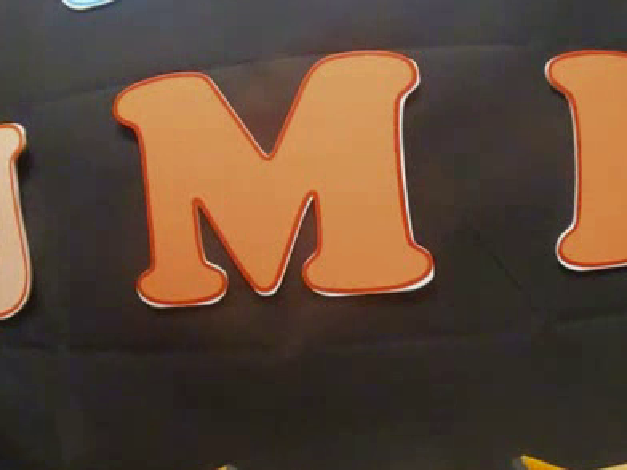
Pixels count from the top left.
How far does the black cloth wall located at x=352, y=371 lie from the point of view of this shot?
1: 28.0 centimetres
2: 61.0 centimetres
2
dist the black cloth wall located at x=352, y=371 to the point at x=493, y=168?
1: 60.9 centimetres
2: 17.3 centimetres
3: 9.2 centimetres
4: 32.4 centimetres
4
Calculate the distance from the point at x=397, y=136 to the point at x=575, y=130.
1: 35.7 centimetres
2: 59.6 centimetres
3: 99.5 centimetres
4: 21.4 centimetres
4
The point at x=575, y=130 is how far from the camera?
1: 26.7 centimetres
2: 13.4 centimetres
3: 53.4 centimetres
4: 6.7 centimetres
3
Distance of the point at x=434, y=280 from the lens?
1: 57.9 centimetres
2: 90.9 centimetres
1
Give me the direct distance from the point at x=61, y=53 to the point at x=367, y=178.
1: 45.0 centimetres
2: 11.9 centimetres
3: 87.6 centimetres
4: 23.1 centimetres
1
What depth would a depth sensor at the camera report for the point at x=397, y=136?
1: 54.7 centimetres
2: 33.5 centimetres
1
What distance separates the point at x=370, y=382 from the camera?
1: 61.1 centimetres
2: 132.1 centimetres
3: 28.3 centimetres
1
